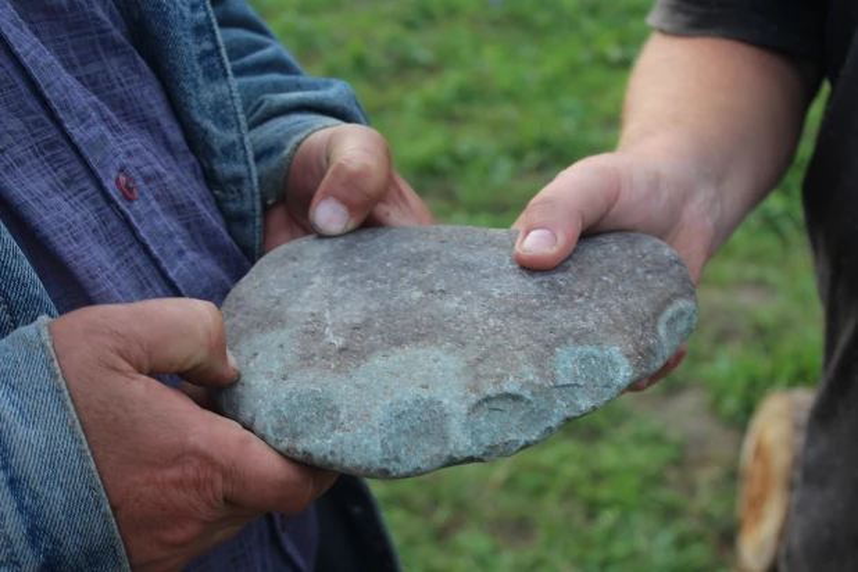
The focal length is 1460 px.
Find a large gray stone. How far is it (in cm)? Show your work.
Position in the image: (443, 343)
Opposite edges: (218, 397), (693, 310)
Apparent size = √((693 − 218)² + (397 − 310)²) = 483 px
Actual size ≈ 26.0 cm
Distance = focal length × actual size / apparent size = 1460 × 26.0 / 483 = 78.6 cm
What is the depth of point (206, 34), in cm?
84.3
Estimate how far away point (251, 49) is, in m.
0.937
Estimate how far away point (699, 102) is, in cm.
98.2
